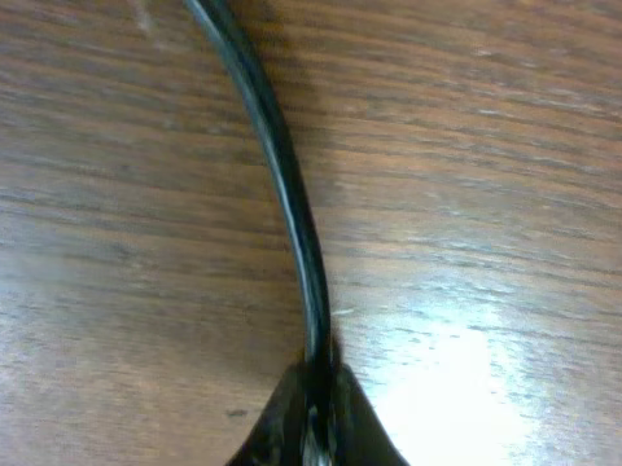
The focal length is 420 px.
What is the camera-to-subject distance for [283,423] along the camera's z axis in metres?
0.065

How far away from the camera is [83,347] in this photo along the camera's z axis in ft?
0.346

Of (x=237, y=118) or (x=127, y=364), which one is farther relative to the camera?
(x=127, y=364)

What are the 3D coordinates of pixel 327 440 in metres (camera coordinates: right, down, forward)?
(0.004, 0.047, 0.095)

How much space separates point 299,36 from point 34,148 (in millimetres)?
59

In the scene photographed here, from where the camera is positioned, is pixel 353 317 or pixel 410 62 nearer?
pixel 410 62

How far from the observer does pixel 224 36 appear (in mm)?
72

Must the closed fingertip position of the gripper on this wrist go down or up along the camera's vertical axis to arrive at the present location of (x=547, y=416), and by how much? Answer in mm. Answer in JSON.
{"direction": "down", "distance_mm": 20}

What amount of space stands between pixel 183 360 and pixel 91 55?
2.87 inches

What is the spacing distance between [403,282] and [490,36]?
5.7 cm

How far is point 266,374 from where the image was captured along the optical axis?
0.111m

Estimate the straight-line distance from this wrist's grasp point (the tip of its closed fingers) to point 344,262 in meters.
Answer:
0.029

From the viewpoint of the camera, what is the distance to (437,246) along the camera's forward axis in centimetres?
10.0

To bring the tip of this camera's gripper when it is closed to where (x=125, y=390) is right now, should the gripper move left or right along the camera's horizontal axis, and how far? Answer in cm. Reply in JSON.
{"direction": "left", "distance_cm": 5.1}

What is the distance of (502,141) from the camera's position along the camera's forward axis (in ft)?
0.299

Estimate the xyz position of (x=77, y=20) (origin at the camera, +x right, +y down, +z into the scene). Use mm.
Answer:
(-44, -40, 79)

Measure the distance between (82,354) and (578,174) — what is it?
0.127 metres

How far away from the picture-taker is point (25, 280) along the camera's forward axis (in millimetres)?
98

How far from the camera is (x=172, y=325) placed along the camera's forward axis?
4.11 inches

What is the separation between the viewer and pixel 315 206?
0.305ft

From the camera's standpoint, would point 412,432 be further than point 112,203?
Yes

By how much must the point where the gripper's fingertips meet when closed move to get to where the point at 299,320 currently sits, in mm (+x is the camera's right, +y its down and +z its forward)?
(-5, -13, 9)

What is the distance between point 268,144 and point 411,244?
4.2cm

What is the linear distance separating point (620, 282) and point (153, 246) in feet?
0.383

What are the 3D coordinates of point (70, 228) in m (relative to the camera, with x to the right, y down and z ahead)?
(-0.053, -0.001, 0.094)
